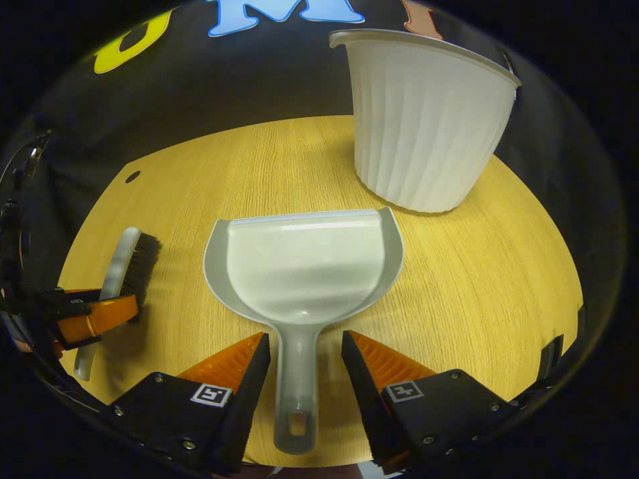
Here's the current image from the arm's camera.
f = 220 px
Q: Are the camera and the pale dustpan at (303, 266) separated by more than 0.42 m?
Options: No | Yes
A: No
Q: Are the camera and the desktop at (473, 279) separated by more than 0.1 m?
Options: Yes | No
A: Yes
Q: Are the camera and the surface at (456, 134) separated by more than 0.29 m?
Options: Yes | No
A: No
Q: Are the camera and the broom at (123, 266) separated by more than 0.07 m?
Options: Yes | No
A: Yes
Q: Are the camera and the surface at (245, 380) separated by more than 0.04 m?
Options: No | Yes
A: Yes
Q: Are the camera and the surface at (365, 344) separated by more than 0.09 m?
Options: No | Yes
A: Yes
